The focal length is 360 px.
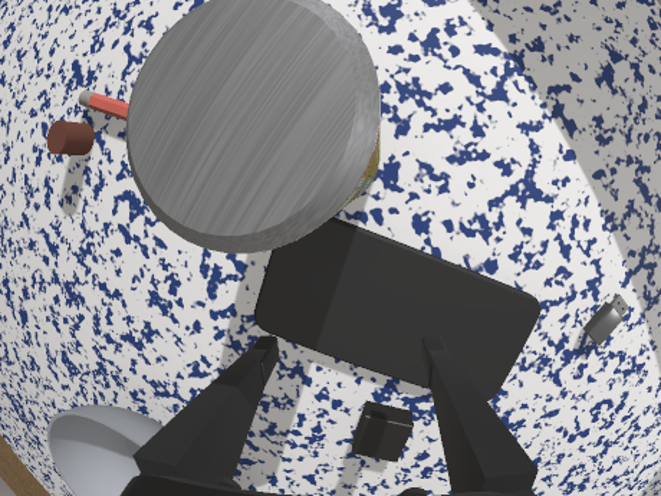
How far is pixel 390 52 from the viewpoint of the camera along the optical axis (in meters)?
0.174

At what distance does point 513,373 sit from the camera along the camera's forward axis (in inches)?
7.79

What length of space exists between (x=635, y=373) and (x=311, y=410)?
0.787 ft

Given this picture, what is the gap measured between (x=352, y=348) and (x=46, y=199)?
0.256 metres

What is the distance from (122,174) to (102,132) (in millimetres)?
36

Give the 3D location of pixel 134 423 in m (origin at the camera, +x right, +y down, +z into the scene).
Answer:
(-0.132, 0.111, 0.193)

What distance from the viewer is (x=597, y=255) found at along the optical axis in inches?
6.97

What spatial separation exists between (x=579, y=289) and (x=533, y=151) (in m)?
0.090

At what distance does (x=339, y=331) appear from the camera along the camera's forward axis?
0.198m

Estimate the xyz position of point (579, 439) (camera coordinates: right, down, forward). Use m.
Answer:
(0.187, 0.148, 0.201)

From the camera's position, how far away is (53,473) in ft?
0.982

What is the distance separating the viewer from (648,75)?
149 millimetres

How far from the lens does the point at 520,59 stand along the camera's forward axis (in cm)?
16.4

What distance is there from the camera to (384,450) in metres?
0.200

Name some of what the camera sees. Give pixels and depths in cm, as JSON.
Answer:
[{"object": "phone", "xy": [391, 306], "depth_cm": 19.1}, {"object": "cap", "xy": [69, 138], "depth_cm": 18.3}, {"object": "can", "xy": [255, 121], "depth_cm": 5.8}, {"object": "plug", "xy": [605, 319], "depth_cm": 17.4}, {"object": "block", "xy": [382, 432], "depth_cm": 19.7}]

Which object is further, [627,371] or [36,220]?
[36,220]
